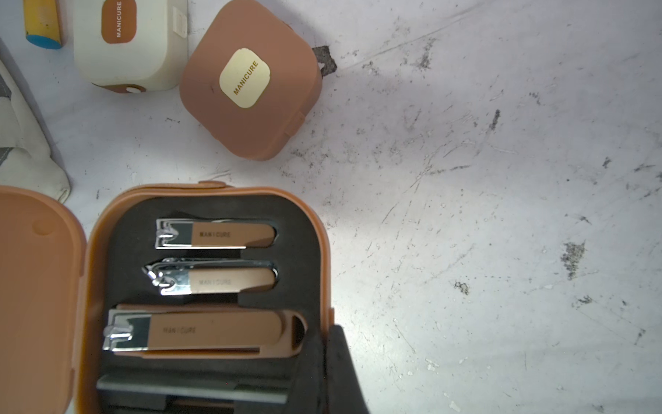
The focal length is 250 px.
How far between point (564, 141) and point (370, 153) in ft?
0.486

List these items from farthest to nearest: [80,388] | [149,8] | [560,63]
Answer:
1. [149,8]
2. [560,63]
3. [80,388]

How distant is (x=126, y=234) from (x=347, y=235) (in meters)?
0.163

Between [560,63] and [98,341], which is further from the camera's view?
[560,63]

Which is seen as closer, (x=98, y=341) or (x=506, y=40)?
(x=98, y=341)

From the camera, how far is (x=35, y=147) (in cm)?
27.1

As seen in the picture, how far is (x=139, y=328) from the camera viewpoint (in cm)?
9.0

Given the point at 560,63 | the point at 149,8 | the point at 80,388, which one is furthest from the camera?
the point at 149,8

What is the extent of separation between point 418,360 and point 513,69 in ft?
0.788

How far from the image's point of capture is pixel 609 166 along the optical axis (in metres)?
0.195

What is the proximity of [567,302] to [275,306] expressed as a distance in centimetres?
23.8

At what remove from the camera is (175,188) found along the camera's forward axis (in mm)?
99

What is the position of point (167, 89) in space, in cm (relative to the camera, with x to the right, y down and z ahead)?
(-17.0, -11.4, 24.8)

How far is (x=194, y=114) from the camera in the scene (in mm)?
215

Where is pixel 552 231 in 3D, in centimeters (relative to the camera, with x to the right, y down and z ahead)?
(17.5, 1.8, 20.4)

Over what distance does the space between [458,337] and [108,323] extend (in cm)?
24.0

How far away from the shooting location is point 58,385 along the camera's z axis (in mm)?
95

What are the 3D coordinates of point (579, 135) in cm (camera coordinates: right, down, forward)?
(19.0, -5.1, 19.6)

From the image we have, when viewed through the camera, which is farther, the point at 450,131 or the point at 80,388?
the point at 450,131

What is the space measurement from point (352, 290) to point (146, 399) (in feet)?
0.541

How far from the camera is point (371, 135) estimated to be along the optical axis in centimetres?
22.0

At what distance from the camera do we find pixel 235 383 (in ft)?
0.316

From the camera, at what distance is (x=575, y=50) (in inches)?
7.58
